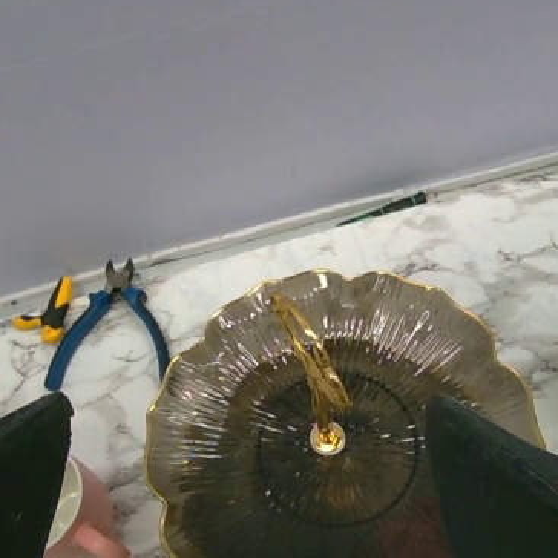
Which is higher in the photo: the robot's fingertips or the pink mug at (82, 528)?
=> The robot's fingertips.
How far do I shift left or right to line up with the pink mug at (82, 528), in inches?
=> 5.0 left
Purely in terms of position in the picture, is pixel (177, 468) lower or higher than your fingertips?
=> Lower.
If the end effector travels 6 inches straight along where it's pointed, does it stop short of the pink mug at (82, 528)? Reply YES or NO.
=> NO.
